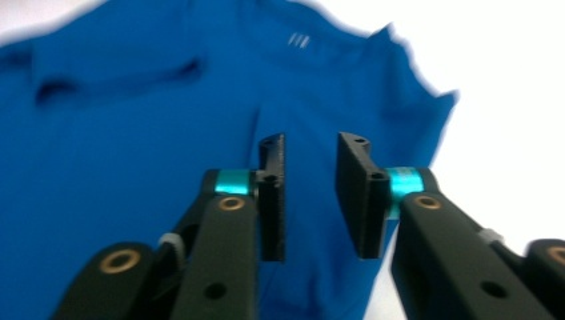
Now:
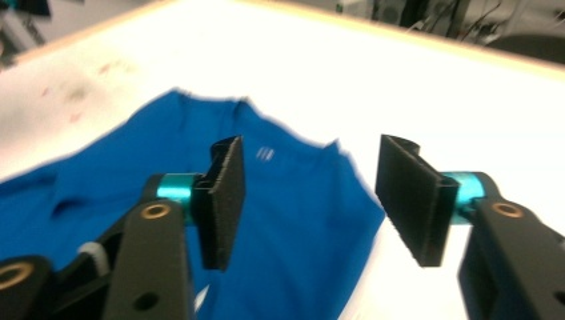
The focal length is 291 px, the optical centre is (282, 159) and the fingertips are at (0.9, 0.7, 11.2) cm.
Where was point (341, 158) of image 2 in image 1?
[395, 45]
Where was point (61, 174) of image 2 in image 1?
[39, 51]
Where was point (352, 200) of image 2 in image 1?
[409, 94]
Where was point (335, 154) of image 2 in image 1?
[387, 41]
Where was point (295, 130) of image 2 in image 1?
[333, 13]
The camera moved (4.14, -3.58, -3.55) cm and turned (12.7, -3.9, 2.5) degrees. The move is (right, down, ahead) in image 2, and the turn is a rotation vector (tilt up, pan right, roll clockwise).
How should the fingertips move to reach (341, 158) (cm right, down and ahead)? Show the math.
In image 1: (395, 45)
Lens distortion: small
With the camera's turn undone = (395, 45) rotated by (-12.7, 3.9, -2.5) degrees = (407, 107)
Parallax in x = 407 - 341 = 66 px
Pixels from centre = 407 - 282 = 125 px
Depth = (focal length * move right - pixels from centre * move ahead) / parallax = (291 * 4.14 - 125 * (-3.55)) / 66 = (1204.74 - (-443.75)) / 66 = 1648.49 / 66 = 25.0 cm
Right of the camera = (x - centre x) * depth / focal length = (341 - 282) * 25.0 / 291 = 5.1 cm
Down from the camera = (y - centre y) * depth / focal length = (158 - 159) * 25.0 / 291 = -0.1 cm
From the fingertips = (right, down, depth) - fingertips = (5.1, -0.1, 25.0) - (0.9, 0.7, 11.2) = (4.2, -0.8, 13.8) cm
Between the fingers? no
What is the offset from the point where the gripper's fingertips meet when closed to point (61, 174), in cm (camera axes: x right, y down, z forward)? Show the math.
In image 1: (39, 51)
Lens distortion: small
With the camera's turn undone = (39, 51) rotated by (-12.7, 3.9, -2.5) degrees = (79, 132)
Parallax in y = 132 - 174 = -42 px
Pixels from centre = 132 - 159 = -27 px
Depth = (focal length * move down - pixels from centre * move ahead) / parallax = (291 * (-3.58) - (-27) * (-3.55)) / (-42) = (-1041.78 - 95.85) / (-42) = -1137.63 / (-42) = 27.1 cm
Right of the camera ~ -20.8 cm
Down from the camera ~ 1.4 cm
From the fingertips = (right, down, depth) - fingertips = (-20.8, 1.4, 27.1) - (0.9, 0.7, 11.2) = (-21.7, 0.7, 15.9) cm
Between the fingers? no
